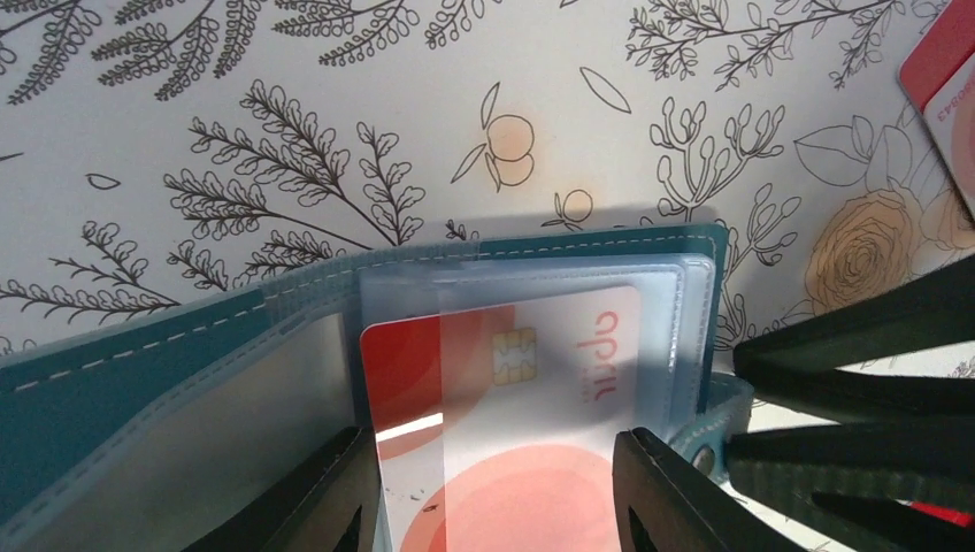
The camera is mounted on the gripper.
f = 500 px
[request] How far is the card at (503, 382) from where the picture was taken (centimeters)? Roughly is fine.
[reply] Approx. 9 cm.
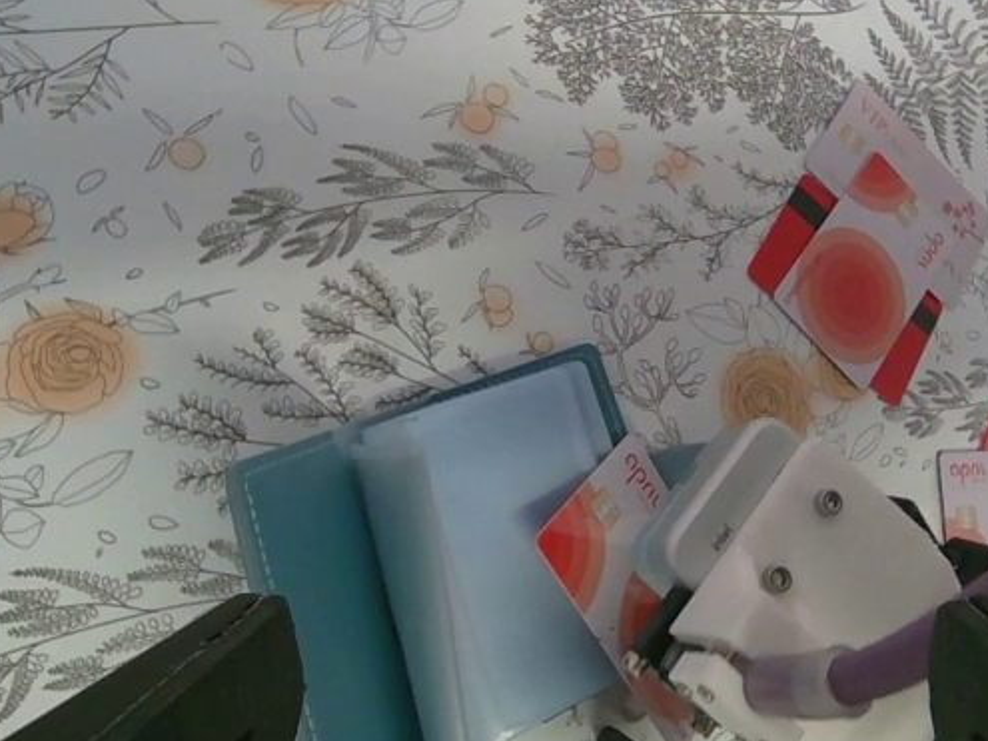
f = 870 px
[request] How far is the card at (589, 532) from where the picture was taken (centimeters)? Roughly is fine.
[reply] Approx. 26 cm.
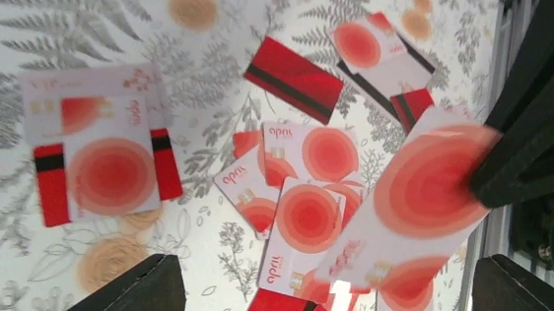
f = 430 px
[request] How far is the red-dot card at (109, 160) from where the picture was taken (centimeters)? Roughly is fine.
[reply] Approx. 29 cm.
